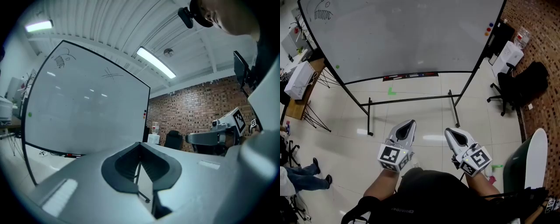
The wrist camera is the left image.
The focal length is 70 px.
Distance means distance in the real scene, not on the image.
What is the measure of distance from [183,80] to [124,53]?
6.867 ft

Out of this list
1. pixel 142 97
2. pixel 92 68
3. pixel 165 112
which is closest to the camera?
pixel 92 68

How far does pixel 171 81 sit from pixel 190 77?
791mm

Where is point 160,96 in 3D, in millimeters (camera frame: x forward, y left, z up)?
(2786, -881, 625)

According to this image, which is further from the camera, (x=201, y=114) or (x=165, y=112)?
(x=165, y=112)

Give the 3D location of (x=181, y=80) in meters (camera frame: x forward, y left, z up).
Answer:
(2.034, -1.498, 1.084)

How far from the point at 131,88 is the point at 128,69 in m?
1.861

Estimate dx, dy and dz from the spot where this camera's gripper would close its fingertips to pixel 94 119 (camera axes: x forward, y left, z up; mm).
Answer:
(348, 365, -17)

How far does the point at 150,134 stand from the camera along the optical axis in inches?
85.29

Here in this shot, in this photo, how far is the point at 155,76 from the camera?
2067 mm

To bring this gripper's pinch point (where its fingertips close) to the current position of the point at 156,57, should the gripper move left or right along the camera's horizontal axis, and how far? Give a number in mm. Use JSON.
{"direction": "right", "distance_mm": 328}

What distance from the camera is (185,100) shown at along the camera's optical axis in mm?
1829

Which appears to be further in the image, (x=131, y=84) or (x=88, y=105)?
(x=131, y=84)

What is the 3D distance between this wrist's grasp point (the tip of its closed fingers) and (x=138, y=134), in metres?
0.704

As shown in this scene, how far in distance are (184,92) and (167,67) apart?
1.066 m

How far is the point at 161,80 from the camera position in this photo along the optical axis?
2278 mm

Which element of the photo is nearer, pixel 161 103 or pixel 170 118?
pixel 170 118

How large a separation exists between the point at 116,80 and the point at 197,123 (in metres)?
2.017

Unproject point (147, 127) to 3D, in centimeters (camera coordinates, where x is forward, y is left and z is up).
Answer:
(273.6, -29.8, -75.2)

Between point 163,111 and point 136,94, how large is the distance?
6.384 feet

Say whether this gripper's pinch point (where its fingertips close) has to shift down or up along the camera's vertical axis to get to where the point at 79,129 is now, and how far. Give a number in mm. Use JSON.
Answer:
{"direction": "down", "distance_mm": 89}

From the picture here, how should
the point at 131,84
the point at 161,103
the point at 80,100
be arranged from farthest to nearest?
1. the point at 161,103
2. the point at 131,84
3. the point at 80,100

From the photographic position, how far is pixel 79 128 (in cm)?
37.5

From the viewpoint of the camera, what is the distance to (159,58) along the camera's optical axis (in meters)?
1.502

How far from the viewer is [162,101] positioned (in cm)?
261.0

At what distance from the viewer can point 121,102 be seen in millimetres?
636

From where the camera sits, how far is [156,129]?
2.251 m
